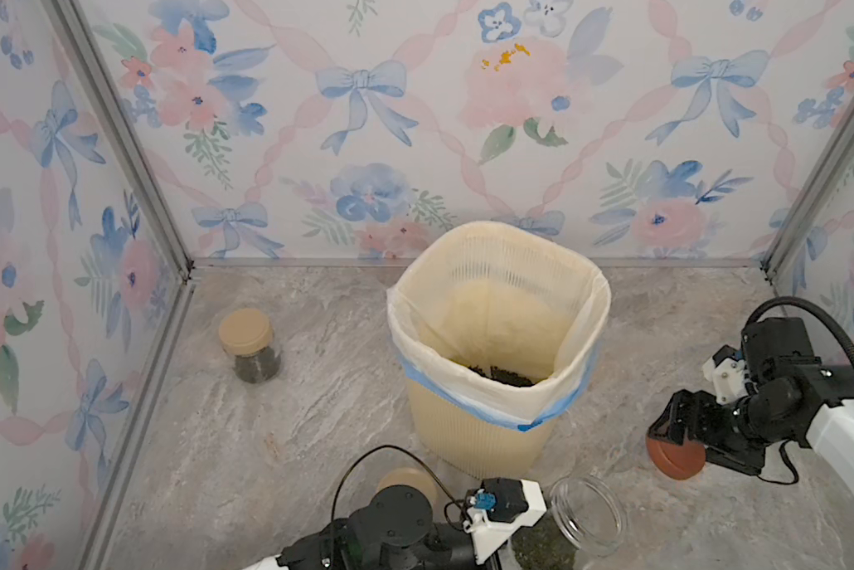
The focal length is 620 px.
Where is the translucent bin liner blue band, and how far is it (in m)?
(500, 331), 0.997 m
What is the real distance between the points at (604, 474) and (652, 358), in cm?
25.6
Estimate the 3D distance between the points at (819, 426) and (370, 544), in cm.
41.8
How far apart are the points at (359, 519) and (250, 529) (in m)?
0.442
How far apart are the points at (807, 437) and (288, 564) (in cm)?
49.6
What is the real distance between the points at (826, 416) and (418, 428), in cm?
57.9
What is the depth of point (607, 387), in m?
1.057
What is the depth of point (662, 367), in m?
1.083
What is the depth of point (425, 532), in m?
0.527
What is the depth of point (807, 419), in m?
0.579
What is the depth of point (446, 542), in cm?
59.5
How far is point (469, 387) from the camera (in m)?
0.719
